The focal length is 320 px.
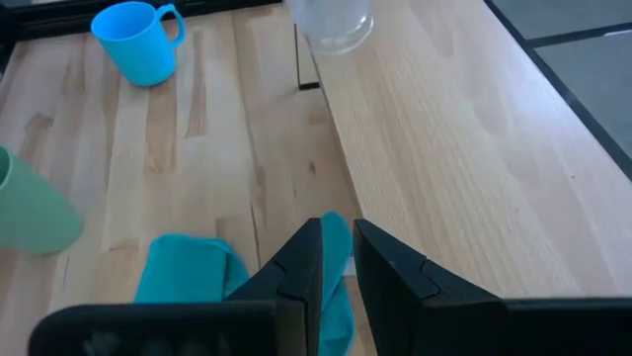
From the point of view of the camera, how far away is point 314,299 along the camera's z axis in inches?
2.74

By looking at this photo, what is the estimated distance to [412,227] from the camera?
21.7 cm

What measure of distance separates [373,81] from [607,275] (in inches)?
8.44

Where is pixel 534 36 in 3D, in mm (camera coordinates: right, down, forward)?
(1292, -829, 1864)

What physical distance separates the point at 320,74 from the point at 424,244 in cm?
17.3

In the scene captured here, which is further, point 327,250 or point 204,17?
point 204,17

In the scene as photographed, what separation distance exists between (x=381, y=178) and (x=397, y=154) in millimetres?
25

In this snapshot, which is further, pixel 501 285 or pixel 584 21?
pixel 584 21

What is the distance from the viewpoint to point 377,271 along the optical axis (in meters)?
0.083

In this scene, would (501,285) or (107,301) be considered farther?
(107,301)

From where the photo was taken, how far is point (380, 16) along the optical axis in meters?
0.334

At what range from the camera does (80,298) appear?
337mm

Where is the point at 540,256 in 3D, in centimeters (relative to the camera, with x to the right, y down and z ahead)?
(14.5, 5.0, 20.4)

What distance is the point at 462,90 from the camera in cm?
27.9

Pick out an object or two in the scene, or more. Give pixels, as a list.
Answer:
- black shelf leg [307,69]

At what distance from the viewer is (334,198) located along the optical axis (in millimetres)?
390

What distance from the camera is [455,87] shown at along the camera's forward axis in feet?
0.921

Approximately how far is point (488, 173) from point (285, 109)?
0.299m
